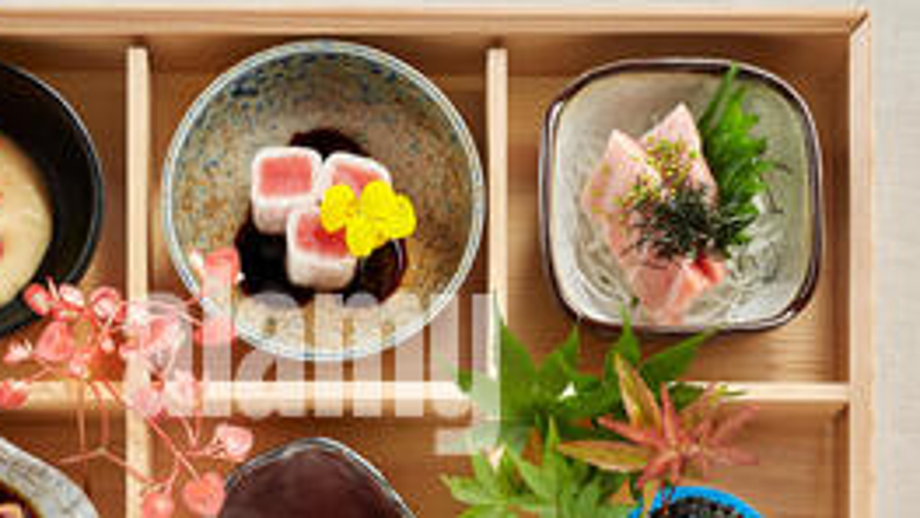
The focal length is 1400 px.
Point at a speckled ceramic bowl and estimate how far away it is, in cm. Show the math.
Position in the image: (369, 124)
Endpoints: (201, 96), (463, 278)
Span in the image = sqrt((463 - 201)^2 + (278 - 96)^2) = 319 px
Real span: about 9.8 cm
Distance = focal length * real span / span in the image = 1400 * 9.8 / 319 = 43.0 cm
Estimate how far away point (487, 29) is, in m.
0.414
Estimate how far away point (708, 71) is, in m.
0.421
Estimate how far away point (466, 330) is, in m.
0.433
